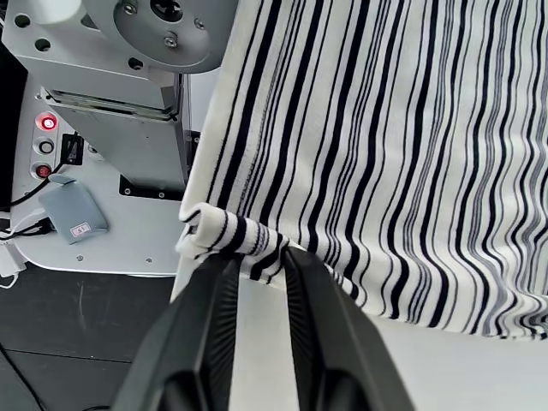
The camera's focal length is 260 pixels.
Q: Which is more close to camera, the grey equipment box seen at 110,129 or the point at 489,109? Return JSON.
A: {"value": "point at 489,109"}
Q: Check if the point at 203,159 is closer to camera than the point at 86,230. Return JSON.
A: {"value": true}
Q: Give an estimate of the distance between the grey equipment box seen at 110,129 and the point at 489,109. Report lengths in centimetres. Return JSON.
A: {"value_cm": 29.2}
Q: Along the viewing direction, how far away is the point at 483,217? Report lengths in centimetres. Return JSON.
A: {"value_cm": 14.7}
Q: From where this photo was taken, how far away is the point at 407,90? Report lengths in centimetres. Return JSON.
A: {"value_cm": 14.0}
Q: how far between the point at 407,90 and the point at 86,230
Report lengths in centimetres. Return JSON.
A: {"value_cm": 69.6}
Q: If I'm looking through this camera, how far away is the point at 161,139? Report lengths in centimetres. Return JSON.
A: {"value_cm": 25.7}
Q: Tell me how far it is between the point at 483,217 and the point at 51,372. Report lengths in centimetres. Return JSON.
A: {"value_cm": 102.6}
